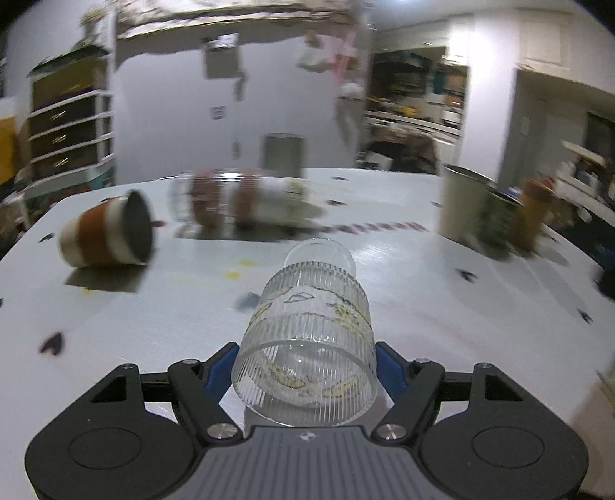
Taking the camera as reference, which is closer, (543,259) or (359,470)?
(359,470)

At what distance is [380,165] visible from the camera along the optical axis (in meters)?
1.315

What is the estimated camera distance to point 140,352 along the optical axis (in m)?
0.192

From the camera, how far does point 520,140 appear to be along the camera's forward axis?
1407 millimetres

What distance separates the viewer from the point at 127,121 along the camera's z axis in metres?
0.897

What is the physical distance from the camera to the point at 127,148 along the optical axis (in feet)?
3.167

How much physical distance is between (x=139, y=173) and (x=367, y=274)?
46.74 inches

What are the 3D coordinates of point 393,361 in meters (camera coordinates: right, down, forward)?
(0.037, 0.034, 0.117)

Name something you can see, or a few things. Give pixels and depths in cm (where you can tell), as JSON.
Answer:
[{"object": "white table", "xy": [442, 269], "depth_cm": 32.6}, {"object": "clear ribbed glass cup", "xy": [307, 338]}, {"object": "clear banded cup", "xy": [238, 200]}]

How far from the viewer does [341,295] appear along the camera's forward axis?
13.1cm

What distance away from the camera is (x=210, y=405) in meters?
0.071

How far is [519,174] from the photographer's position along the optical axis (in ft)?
5.111

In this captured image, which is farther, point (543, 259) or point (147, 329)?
point (543, 259)

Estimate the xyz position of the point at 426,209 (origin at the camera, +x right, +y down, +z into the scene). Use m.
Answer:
(0.227, -0.137, 0.503)

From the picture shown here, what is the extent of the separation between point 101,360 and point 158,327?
5.8 centimetres

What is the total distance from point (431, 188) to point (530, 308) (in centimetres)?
46.1

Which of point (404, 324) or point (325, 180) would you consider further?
point (325, 180)

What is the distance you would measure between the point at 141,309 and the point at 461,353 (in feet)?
0.930
